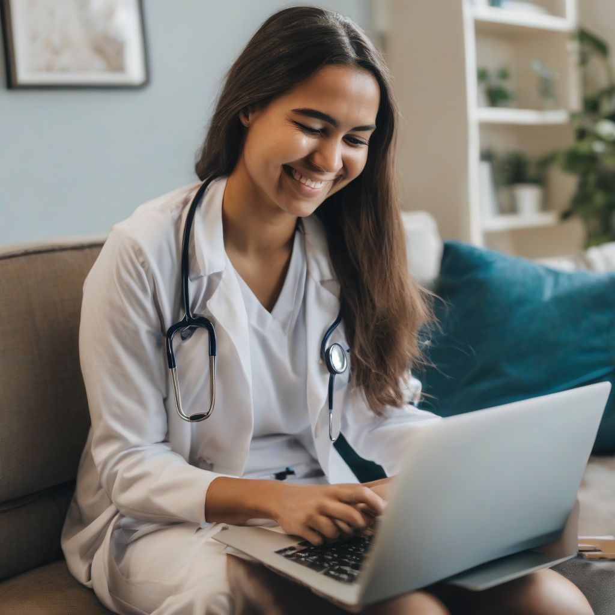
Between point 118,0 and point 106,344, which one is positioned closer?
point 106,344

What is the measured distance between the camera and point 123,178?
7.09ft

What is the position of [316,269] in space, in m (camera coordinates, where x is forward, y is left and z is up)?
(1.33, -0.02, 0.07)

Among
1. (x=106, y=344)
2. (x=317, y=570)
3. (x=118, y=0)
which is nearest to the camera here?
(x=317, y=570)

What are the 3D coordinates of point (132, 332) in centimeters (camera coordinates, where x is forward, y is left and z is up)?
(110, 26, -4)

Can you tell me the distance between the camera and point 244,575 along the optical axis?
0.95m

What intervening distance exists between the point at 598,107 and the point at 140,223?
8.23ft

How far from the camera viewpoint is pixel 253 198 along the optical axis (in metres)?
1.25

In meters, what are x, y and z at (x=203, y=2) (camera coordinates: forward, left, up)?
(2.28, 0.31, 0.92)

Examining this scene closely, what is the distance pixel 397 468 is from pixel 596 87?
2.50 metres

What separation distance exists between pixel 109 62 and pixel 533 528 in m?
1.71

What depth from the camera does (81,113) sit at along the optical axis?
205 cm

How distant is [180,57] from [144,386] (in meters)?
1.43

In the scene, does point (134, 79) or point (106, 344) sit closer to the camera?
point (106, 344)

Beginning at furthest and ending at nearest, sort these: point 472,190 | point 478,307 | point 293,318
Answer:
point 472,190 > point 478,307 > point 293,318

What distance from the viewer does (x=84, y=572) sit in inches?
46.3

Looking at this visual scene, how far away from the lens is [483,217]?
9.50 feet

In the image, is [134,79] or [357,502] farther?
[134,79]

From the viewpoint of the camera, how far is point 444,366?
1702mm

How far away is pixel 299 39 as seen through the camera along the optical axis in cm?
113

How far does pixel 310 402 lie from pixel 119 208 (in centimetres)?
115

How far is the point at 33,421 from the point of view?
1243mm

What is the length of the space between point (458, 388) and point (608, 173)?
5.91ft
